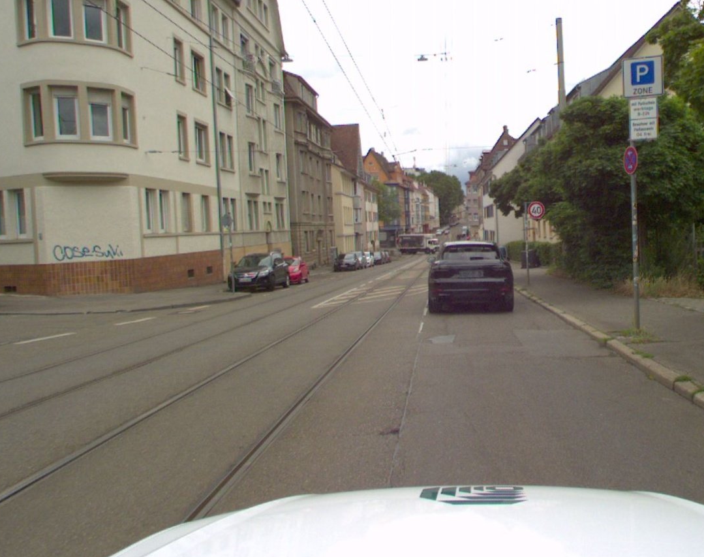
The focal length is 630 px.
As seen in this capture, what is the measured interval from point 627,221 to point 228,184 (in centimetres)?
2244

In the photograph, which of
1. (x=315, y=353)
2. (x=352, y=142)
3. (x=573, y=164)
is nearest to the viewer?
(x=315, y=353)

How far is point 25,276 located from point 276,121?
22.9m

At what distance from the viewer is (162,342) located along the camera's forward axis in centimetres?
1236

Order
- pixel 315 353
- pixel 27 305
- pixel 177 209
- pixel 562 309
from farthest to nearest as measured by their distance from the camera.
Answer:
pixel 177 209 → pixel 27 305 → pixel 562 309 → pixel 315 353

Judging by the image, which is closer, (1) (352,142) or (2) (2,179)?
(2) (2,179)

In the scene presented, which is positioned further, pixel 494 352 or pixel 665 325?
pixel 665 325

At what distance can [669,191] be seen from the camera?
13.7 m

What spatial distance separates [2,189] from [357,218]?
5679cm

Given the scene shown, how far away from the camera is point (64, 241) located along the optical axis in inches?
934

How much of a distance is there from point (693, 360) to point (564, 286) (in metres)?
12.7

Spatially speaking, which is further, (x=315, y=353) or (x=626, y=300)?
(x=626, y=300)

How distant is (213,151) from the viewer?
3273cm

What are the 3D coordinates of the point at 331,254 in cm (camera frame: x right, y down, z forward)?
(-153, -236, 6361)

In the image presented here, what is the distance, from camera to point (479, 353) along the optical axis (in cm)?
863

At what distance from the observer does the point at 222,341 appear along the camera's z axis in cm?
1182

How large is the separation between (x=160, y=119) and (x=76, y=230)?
5916 millimetres

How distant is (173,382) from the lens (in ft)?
26.9

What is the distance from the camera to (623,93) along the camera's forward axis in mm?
8918

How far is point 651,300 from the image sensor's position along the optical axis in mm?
13390

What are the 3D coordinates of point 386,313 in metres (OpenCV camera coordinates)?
(0.95, 0.80, 15.23)

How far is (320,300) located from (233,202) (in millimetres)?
16879

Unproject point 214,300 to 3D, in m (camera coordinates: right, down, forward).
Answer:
(-4.23, 0.69, 21.90)
